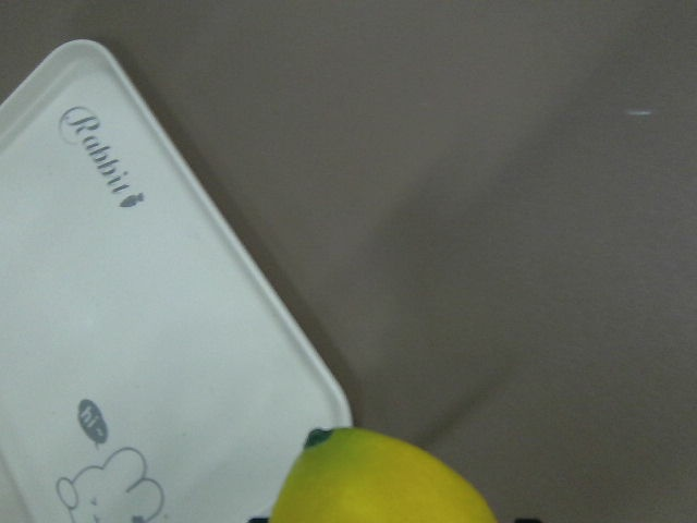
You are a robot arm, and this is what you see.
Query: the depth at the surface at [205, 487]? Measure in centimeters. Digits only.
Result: 27.1
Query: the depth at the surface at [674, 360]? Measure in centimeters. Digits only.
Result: 21.7
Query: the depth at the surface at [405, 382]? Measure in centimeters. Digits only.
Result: 24.8
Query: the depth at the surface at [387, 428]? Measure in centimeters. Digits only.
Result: 24.9
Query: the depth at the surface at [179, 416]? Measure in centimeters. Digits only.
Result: 28.1
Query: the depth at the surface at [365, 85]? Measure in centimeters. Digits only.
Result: 27.2
